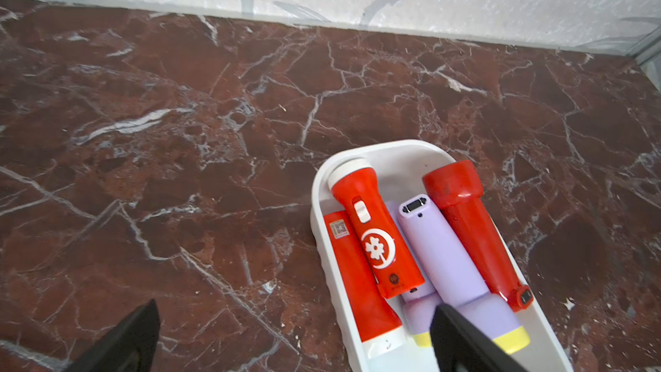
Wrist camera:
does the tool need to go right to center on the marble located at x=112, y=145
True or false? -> False
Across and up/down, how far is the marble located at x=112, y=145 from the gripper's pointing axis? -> 198 mm left; 40 mm down
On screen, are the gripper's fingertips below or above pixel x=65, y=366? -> Above
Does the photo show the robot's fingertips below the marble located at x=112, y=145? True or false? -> True
